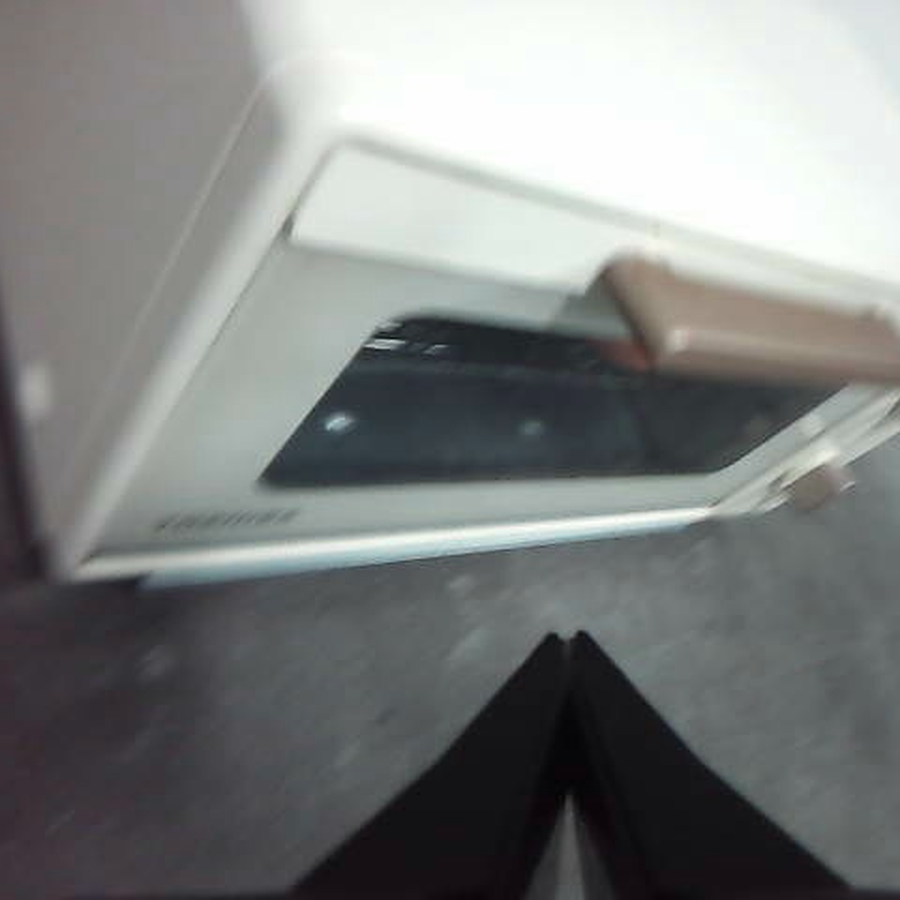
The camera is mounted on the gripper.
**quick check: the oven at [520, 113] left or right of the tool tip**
Left.

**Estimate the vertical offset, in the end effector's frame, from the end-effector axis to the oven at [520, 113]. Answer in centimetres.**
7.4 centimeters up.

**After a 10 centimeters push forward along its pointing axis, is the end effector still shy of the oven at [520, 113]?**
No.

